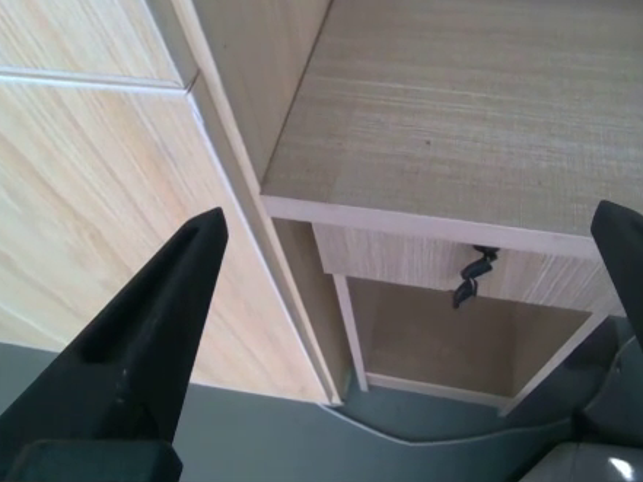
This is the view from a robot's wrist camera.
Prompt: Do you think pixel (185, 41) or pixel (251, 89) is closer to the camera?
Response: pixel (185, 41)

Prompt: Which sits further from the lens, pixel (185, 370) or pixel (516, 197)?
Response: pixel (516, 197)

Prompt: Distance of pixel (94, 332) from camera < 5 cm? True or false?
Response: false

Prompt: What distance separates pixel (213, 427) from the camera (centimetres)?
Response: 85.4 cm

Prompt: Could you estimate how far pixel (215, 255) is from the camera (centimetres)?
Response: 12.5 cm

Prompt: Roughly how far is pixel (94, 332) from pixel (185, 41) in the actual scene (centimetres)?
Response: 17.9 cm

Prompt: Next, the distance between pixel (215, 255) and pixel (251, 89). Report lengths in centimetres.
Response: 19.1 cm

